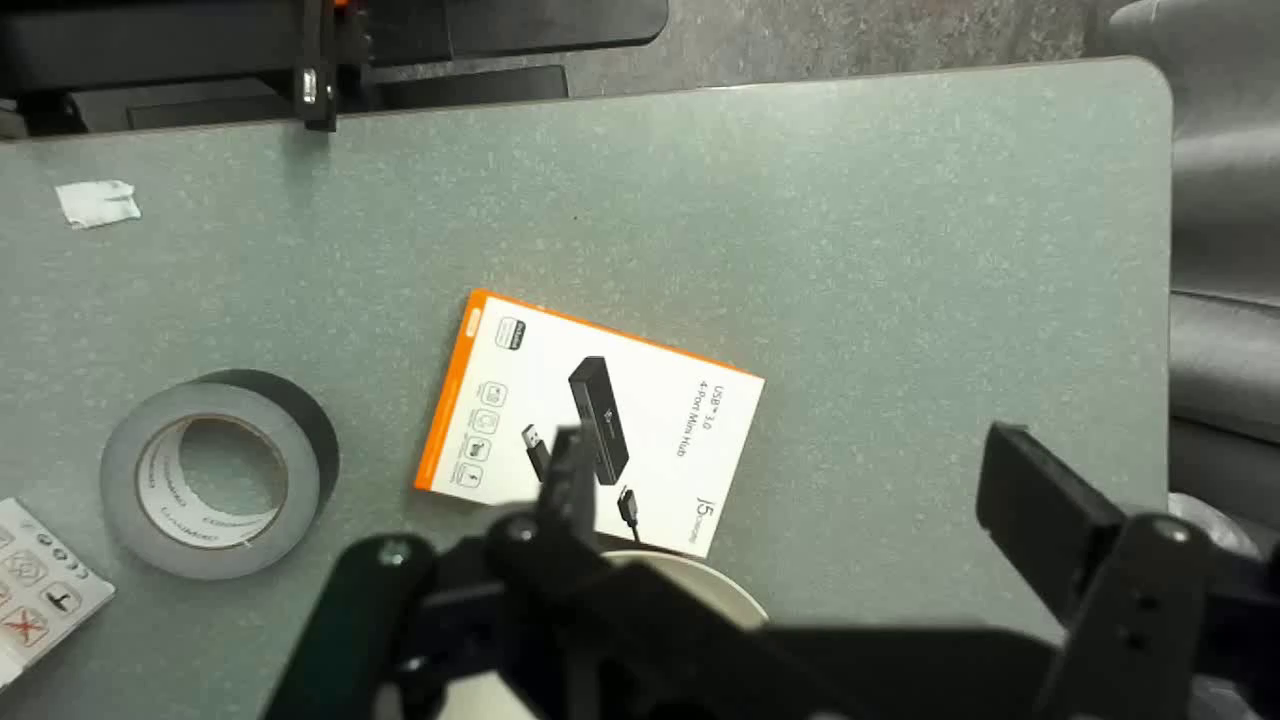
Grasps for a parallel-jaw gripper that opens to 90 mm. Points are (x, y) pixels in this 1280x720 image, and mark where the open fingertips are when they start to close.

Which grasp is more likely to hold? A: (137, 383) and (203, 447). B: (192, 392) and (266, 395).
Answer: A

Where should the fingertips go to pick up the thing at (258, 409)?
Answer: [[133, 395], [194, 452]]

